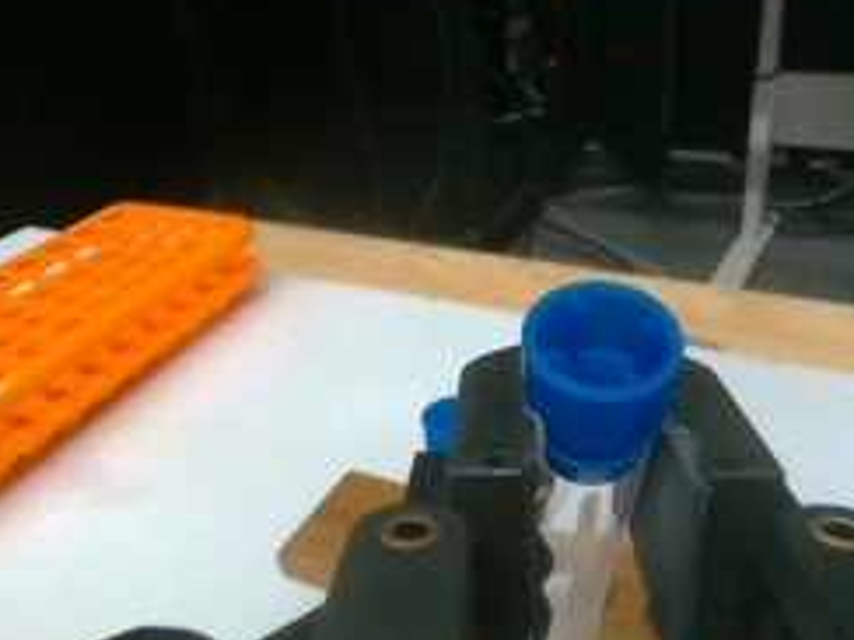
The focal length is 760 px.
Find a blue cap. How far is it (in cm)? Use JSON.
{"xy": [603, 333], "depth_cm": 8.3}
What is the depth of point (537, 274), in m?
0.519
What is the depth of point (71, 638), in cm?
28.7
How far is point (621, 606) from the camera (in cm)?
17.4
